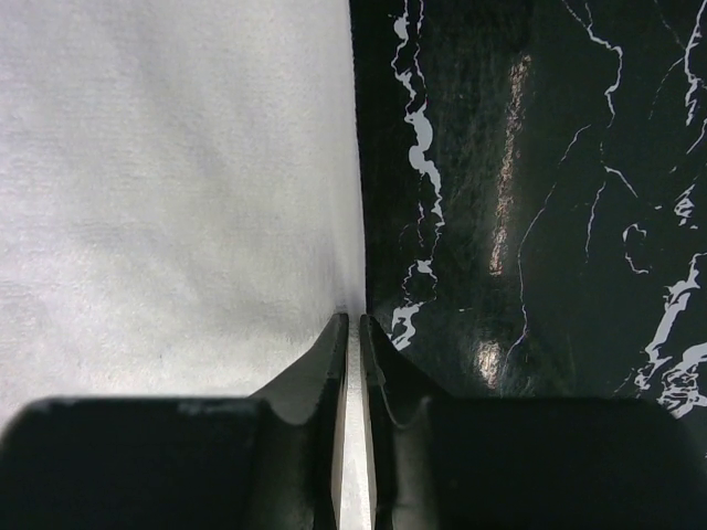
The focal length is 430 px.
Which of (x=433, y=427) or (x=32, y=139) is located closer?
(x=433, y=427)

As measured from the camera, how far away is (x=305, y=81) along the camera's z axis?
0.370 feet

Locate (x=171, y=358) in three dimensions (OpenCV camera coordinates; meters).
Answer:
(-0.065, 0.031, 0.149)

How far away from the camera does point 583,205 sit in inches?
5.49

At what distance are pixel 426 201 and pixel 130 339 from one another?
10.7cm

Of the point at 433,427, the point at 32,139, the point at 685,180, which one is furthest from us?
the point at 685,180

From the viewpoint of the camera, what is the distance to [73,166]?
0.115 m

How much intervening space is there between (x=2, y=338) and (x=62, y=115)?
0.255ft

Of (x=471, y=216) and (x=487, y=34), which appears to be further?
(x=471, y=216)

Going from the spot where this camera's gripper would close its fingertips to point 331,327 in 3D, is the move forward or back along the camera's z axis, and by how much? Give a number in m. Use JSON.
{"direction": "back", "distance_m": 0.018}

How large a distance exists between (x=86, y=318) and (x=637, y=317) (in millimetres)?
197

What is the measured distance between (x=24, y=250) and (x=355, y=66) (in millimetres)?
108

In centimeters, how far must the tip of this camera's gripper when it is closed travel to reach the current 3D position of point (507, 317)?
5.8

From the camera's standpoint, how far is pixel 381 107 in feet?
0.391

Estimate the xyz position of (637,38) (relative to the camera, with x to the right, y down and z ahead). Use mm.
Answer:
(76, -63, 116)

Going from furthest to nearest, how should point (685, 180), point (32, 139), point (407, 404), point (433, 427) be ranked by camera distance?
point (685, 180) > point (32, 139) > point (407, 404) > point (433, 427)

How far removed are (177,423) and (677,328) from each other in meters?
0.197

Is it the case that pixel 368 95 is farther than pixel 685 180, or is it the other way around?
pixel 685 180

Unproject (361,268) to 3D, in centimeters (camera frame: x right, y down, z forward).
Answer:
(0.1, 0.0, 14.4)

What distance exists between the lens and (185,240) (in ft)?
0.425

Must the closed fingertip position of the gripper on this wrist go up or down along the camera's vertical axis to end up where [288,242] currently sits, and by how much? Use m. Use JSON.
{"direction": "up", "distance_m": 0.028}

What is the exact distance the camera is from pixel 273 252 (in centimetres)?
13.6

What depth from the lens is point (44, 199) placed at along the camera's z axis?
0.118 m

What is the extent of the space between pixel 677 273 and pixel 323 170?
13.4 cm

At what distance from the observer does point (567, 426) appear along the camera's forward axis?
0.108 feet

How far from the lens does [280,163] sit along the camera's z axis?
123mm

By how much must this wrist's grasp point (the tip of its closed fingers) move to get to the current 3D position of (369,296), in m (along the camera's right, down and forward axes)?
(0.006, -0.010, 0.001)
